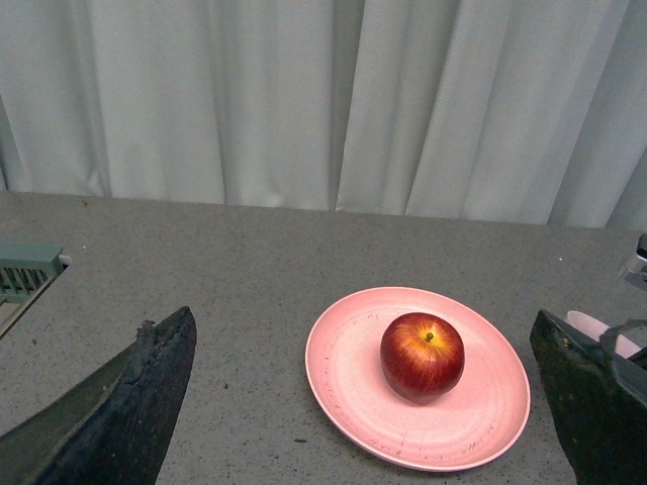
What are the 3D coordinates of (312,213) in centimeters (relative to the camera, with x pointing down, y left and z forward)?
(-6.2, 1.7, 71.5)

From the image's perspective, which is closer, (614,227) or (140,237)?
(140,237)

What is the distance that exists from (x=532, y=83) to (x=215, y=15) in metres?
0.473

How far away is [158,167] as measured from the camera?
2.285 feet

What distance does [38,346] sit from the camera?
440mm

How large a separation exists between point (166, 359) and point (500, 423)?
0.384m

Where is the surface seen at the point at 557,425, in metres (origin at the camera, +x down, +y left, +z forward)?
(0.040, -0.052, 0.089)

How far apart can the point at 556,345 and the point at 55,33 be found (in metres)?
0.759

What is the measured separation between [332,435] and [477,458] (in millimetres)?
128

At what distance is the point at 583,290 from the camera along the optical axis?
582mm

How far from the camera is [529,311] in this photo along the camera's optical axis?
53.6cm

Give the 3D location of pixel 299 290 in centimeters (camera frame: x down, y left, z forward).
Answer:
(5.6, 3.1, 54.1)

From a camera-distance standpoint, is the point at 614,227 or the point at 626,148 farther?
the point at 614,227

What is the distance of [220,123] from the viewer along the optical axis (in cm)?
65.8

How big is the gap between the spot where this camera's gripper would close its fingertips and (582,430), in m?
0.051

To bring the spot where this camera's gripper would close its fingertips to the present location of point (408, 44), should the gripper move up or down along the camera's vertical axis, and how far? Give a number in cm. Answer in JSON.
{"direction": "up", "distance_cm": 31.4}

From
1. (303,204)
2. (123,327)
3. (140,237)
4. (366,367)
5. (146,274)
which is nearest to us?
(366,367)

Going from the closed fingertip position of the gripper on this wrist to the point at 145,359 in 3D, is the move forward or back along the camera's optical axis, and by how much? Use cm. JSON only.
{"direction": "back", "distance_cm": 2.5}

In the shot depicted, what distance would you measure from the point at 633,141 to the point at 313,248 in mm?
548

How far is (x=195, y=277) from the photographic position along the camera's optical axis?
0.553 metres

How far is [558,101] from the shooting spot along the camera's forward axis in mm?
610

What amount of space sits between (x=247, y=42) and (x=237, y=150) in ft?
0.555

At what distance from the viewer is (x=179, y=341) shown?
8.7 centimetres

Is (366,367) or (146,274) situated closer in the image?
(366,367)

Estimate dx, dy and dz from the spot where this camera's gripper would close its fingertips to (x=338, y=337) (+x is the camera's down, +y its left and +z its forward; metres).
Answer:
(0.083, -0.007, 0.357)

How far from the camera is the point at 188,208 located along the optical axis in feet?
2.327

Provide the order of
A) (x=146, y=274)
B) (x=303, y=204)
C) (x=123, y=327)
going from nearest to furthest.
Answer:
(x=123, y=327) → (x=146, y=274) → (x=303, y=204)
